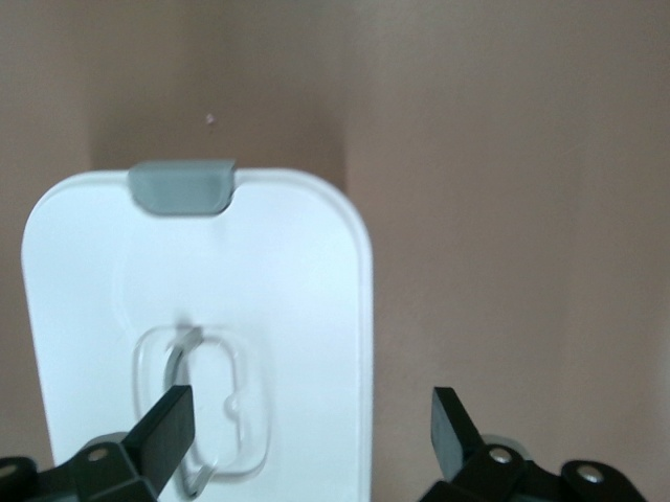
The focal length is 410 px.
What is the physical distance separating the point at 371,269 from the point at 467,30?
25.7 centimetres

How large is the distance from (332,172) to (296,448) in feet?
0.810

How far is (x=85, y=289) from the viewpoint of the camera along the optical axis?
272 mm

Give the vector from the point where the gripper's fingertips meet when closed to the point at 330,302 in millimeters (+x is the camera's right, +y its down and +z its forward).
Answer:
(5, -31, 102)

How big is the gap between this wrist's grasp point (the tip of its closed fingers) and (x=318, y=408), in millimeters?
130

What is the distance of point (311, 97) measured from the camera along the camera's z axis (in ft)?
1.264

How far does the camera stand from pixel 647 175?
39.0 centimetres

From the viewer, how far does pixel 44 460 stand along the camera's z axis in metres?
0.475

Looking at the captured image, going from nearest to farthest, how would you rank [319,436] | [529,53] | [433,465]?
[319,436]
[529,53]
[433,465]

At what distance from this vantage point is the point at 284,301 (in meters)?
0.268

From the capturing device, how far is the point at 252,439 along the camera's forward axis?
0.973 ft

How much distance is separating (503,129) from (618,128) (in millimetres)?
109

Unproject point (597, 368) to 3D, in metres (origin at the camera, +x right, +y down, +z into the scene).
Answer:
(0.277, 0.121, 0.431)

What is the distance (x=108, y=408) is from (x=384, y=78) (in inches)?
14.17

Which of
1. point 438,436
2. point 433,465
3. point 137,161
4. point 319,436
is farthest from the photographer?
point 433,465

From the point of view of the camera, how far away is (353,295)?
0.869 feet

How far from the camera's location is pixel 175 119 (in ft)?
1.289

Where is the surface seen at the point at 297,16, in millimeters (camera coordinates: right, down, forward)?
(-37, -221, 371)

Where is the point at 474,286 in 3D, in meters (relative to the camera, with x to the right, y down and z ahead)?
(0.140, 0.031, 0.417)

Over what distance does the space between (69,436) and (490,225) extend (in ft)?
1.322

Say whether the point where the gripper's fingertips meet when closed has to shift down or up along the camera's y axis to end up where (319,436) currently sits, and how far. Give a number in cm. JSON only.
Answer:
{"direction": "down", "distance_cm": 6.8}

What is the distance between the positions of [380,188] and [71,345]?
0.946 feet

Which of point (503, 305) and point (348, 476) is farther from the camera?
point (503, 305)

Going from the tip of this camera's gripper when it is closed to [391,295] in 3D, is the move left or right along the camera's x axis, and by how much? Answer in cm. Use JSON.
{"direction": "right", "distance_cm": 6.5}

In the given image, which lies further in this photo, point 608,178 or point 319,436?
point 608,178

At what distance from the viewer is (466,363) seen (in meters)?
0.434
